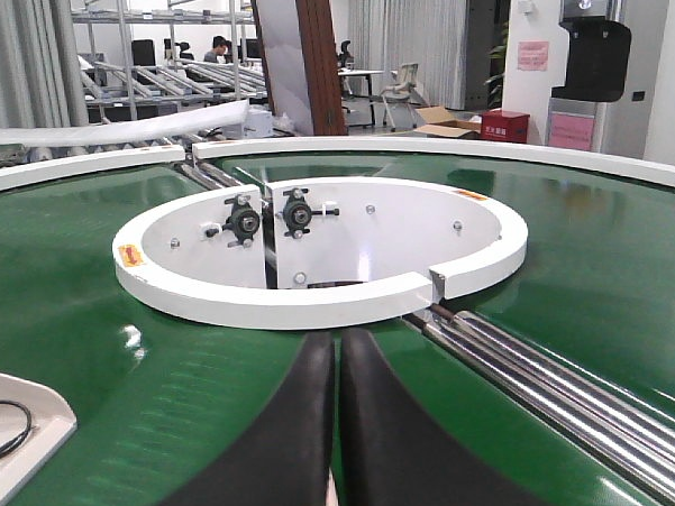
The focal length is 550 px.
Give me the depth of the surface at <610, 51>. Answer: 302 centimeters
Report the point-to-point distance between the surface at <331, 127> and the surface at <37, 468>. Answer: 177 centimeters
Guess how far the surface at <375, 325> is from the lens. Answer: 65 centimeters
